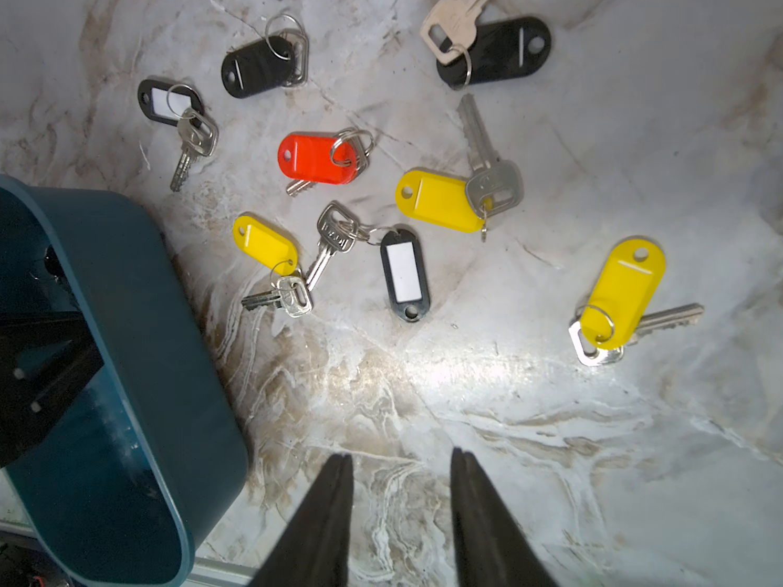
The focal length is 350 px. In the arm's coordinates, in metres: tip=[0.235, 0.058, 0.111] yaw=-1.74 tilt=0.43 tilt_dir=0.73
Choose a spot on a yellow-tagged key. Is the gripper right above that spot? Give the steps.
Yellow-tagged key: pixel (636, 264)
Where the gripper would land: (468, 334)
Error right in the picture: about 0.071 m
Error up in the picture: about 0.041 m
Picture right, in the arm's axes = (cos(yaw), sin(yaw)) = (cos(-1.74), sin(-1.74)) = (-0.168, -0.986)
Picture up, in the arm's axes = (-sin(yaw), cos(yaw)) = (0.986, -0.168)
Move = error right * picture right + error up * picture up = 0.071 * (-0.168, -0.986) + 0.041 * (0.986, -0.168) = (0.028, -0.077) m
New position = tip + move = (0.235, 0.058) + (0.028, -0.077) = (0.263, -0.019) m
Length of the move = sqrt(0.028^2 + (-0.077)^2) = 0.082 m
Lined up (within 0.02 m)? 0.082 >= 0.02, so no
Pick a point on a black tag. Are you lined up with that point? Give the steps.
Black tag: pixel (254, 71)
Where the gripper would land: (468, 334)
Error right in the picture: about -0.119 m
Error up in the picture: about 0.128 m
Picture right, in the arm's axes = (cos(yaw), sin(yaw)) = (cos(-1.74), sin(-1.74)) = (-0.168, -0.986)
Picture up, in the arm's axes = (-sin(yaw), cos(yaw)) = (0.986, -0.168)
Move = error right * picture right + error up * picture up = -0.119 * (-0.168, -0.986) + 0.128 * (0.986, -0.168) = (0.146, 0.096) m
New position = tip + move = (0.235, 0.058) + (0.146, 0.096) = (0.381, 0.154) m
Length of the move = sqrt(0.146^2 + 0.096^2) = 0.175 m
Lined up (within 0.02 m)? 0.175 >= 0.02, so no
